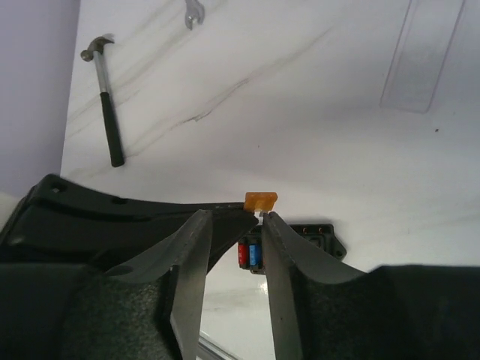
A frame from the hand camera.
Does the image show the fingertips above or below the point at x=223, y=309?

Above.

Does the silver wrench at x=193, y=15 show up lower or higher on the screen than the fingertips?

Higher.

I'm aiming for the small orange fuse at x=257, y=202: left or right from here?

right

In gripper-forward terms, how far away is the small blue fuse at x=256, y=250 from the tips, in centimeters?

5.1

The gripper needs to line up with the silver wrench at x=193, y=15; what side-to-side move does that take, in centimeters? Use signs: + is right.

-6.0

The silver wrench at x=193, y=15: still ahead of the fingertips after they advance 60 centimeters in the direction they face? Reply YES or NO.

NO.

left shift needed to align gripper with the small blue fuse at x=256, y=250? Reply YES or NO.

NO.

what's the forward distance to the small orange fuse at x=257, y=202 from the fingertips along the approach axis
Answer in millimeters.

25

